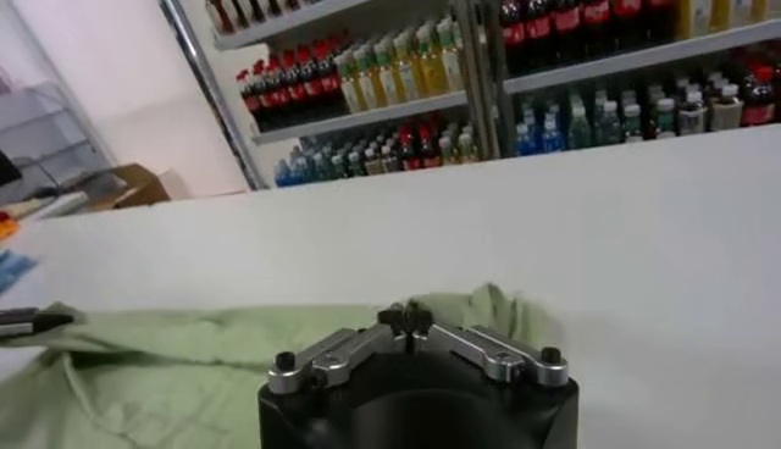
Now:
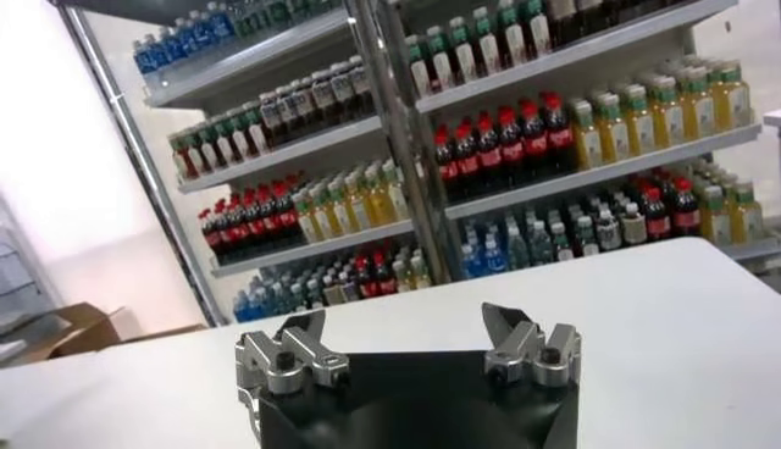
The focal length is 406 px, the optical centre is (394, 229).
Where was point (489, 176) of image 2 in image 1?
[562, 42]
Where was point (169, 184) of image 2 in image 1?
[203, 40]
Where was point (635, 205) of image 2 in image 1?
[734, 88]
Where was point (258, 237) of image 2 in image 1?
[298, 103]
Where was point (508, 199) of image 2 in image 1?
[578, 73]
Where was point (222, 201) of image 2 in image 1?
[261, 62]
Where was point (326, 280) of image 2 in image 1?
[368, 153]
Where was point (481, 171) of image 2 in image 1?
[553, 36]
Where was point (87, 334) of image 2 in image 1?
[141, 193]
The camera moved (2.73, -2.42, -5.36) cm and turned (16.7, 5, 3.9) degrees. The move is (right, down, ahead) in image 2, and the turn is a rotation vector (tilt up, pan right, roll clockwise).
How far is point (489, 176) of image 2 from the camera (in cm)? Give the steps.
Same point in image 1: (562, 42)
Lens distortion: small
With the camera's turn undone = (562, 42) rotated by (-16.7, -5, -3.9) degrees = (502, 167)
Shift in x = 502 - 489 = 13 px
Pixels from centre = 502 - 394 = 108 px
Depth = (focal length * move right - pixels from centre * move ahead) / shift = (406 * 2.73 - 108 * (-5.36)) / 13 = (1108.38 - (-578.88)) / 13 = 1687.26 / 13 = 129.8 cm
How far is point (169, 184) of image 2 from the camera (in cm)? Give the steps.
Same point in image 1: (203, 40)
Lens distortion: small
With the camera's turn undone = (203, 40) rotated by (-16.7, -5, -3.9) degrees = (168, 178)
Shift in y = 178 - 184 = -6 px, too small to triangulate
Depth by eye: about 232.0 cm
